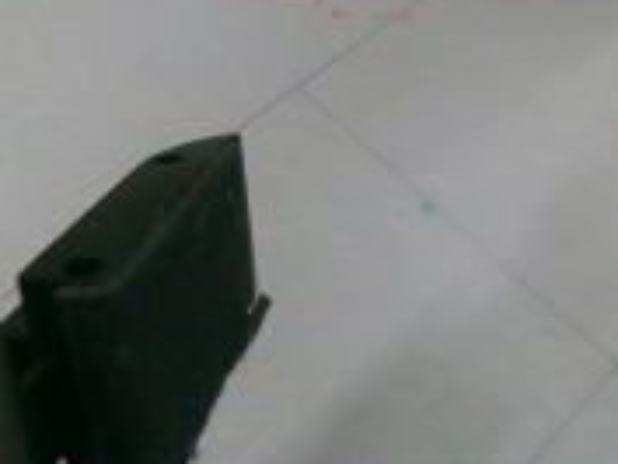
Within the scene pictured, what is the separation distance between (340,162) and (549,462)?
2.96 inches

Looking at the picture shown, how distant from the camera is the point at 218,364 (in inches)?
3.97

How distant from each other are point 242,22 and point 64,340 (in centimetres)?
12.2

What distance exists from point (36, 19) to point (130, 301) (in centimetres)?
13.4

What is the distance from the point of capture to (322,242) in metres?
0.15

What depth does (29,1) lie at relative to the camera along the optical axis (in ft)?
0.64

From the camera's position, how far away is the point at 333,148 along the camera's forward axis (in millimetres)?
166

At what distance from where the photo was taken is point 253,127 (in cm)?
17.1

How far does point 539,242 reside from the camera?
5.85 inches

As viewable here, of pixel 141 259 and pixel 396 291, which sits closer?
pixel 141 259

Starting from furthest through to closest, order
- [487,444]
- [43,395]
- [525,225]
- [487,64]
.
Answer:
[487,64], [525,225], [487,444], [43,395]

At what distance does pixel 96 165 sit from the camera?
0.17 meters

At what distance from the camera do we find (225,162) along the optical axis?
0.336 ft

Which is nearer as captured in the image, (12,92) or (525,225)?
(525,225)

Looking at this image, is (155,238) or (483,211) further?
(483,211)

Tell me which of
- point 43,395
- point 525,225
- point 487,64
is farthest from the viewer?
point 487,64

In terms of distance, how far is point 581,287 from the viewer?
0.467 feet

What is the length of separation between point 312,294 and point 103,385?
7.3 centimetres

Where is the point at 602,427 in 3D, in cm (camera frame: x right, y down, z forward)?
(5.3, 3.5, 12.8)

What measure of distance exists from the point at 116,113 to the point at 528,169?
0.296 feet

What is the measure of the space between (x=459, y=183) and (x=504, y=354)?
0.128 feet

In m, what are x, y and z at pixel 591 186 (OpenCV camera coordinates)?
(0.060, -0.010, 0.153)

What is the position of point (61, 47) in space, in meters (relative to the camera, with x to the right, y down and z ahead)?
(-0.055, -0.042, 0.188)
